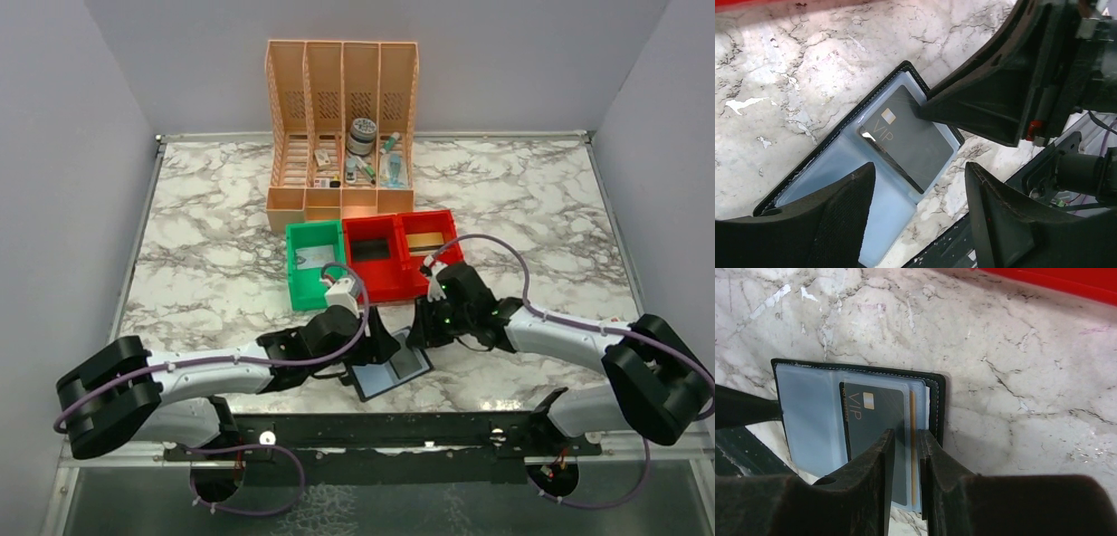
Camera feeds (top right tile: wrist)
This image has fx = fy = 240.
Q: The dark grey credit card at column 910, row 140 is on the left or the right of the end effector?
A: Left, as far as I can tell.
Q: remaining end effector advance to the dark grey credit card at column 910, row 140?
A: Approx. 4.8 cm.
